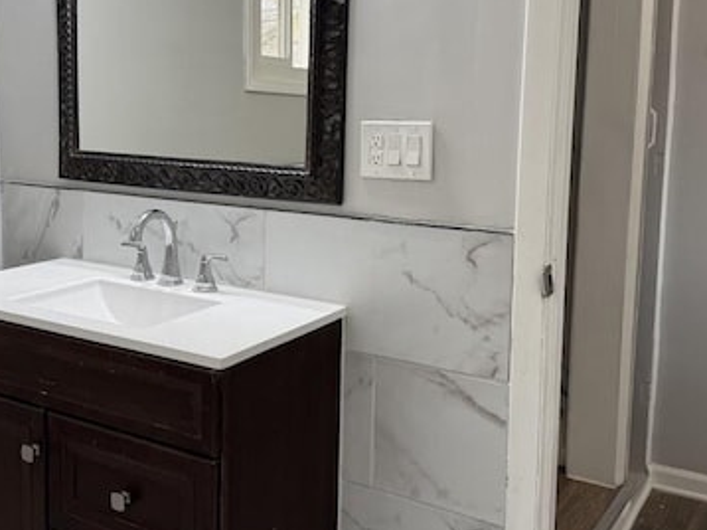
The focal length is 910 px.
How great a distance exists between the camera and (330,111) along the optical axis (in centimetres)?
201

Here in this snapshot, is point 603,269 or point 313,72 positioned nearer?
point 313,72

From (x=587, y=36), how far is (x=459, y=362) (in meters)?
1.27

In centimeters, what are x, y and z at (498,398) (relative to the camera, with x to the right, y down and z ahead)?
(30, 27, 194)

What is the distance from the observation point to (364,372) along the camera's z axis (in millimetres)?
2067

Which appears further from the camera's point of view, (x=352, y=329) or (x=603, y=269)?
(x=603, y=269)

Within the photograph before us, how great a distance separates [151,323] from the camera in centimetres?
218

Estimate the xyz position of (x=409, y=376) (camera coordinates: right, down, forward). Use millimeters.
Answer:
(119, 240, 2014)

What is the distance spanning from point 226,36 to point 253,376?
0.86m

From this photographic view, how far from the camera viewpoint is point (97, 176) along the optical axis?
7.88ft

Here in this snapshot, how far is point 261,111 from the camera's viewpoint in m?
2.11

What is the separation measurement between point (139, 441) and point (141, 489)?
10 cm

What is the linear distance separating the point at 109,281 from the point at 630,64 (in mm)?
1590

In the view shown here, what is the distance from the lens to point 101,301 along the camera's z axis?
88.5 inches

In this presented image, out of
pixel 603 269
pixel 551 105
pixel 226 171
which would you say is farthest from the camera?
pixel 603 269

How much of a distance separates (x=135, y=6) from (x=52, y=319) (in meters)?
0.87

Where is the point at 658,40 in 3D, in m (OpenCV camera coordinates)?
(0.95, -0.71, 2.93)

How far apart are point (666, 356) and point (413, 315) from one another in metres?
1.48

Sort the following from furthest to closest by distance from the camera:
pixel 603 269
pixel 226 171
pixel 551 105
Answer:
pixel 603 269
pixel 226 171
pixel 551 105

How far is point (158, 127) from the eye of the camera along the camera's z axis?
2288mm

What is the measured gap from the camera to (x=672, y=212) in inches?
121

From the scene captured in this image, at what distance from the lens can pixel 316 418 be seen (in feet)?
6.55

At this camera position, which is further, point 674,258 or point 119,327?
point 674,258
